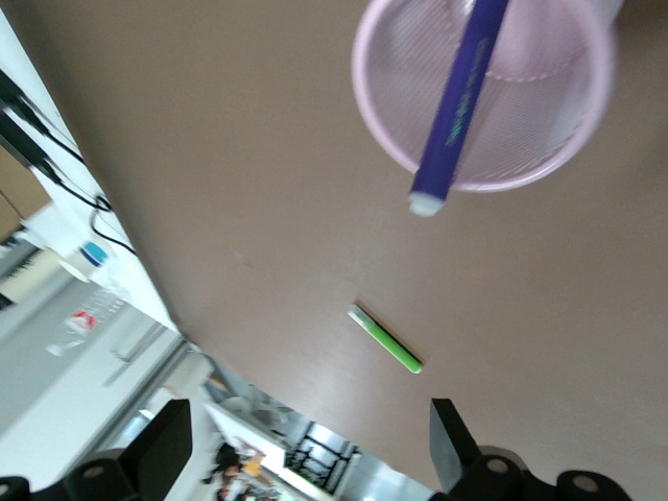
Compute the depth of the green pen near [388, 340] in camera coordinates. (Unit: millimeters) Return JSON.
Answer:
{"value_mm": 518}
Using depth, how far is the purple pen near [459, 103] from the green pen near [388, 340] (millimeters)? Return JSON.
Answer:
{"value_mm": 405}
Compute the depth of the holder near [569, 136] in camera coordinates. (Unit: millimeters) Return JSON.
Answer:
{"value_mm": 162}
